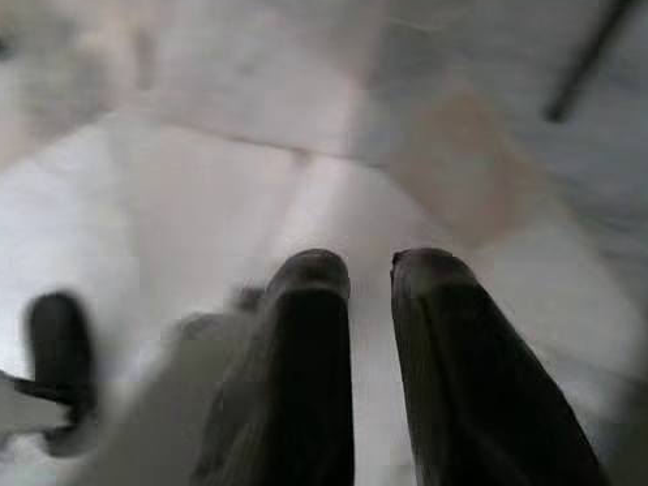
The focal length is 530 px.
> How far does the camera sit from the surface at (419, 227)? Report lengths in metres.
Approx. 0.645 m
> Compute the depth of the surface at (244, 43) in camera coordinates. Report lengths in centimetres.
Approx. 63.5 cm
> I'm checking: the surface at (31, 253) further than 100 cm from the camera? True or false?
False
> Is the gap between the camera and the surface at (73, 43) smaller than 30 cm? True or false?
False
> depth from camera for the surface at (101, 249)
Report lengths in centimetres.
Approx. 64.6 cm
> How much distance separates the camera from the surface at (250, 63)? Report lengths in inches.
Approx. 25.0 in
